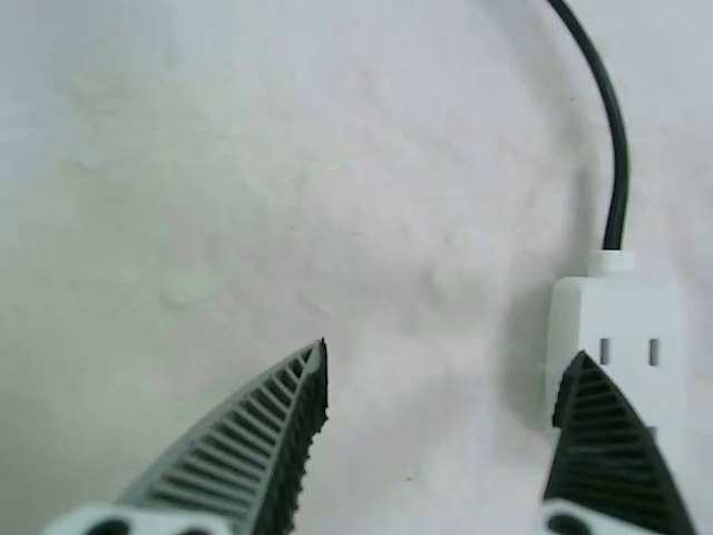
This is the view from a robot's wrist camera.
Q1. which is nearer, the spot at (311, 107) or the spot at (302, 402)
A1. Pretty sure it's the spot at (302, 402).

